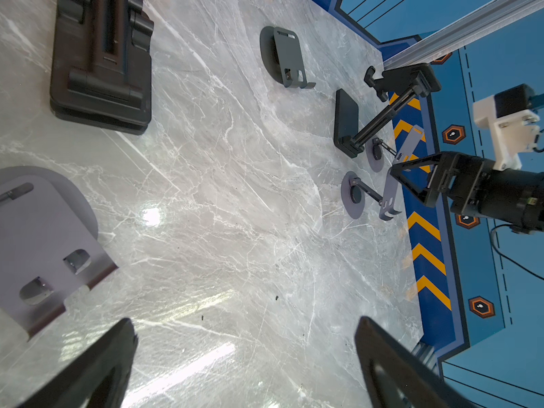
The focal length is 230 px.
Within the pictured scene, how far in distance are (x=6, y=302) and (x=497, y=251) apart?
79.2 centimetres

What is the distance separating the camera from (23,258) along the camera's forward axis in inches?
4.93

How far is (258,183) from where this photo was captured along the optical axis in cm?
29.4

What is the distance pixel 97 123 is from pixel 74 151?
27 millimetres

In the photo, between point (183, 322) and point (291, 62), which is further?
point (291, 62)

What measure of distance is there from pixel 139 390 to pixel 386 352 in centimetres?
20.1

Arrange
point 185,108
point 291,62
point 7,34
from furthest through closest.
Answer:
point 291,62 → point 185,108 → point 7,34

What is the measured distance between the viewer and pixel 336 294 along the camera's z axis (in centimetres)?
38.5

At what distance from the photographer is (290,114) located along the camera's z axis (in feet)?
1.152

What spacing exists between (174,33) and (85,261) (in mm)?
228

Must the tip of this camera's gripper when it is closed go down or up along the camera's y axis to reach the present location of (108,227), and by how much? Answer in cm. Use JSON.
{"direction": "up", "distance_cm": 3.1}

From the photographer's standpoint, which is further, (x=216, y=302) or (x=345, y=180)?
(x=345, y=180)

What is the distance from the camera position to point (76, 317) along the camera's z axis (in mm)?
156

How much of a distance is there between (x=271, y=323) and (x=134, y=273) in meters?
0.173

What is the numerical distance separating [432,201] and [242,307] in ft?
0.889

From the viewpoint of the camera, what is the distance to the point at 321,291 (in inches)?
14.10

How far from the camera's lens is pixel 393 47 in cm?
62.2

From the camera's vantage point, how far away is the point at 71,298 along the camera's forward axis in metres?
0.154

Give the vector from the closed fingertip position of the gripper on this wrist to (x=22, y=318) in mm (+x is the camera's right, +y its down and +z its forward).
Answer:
(-141, 17, 29)

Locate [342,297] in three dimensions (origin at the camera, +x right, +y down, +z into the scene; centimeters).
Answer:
(11.4, 14.4, 39.5)

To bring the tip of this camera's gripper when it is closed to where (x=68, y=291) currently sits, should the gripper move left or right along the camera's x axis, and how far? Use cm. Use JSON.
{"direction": "left", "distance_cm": 12.7}

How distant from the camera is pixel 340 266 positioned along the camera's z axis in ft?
1.315

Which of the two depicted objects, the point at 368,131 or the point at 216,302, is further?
the point at 368,131

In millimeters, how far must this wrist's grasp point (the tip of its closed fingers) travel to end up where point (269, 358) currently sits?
220

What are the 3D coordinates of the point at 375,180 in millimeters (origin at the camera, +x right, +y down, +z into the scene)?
(223, -48, 528)

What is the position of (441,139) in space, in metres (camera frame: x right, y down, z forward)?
(0.422, -0.154, 0.626)

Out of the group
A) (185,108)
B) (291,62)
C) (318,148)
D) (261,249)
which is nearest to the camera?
(185,108)
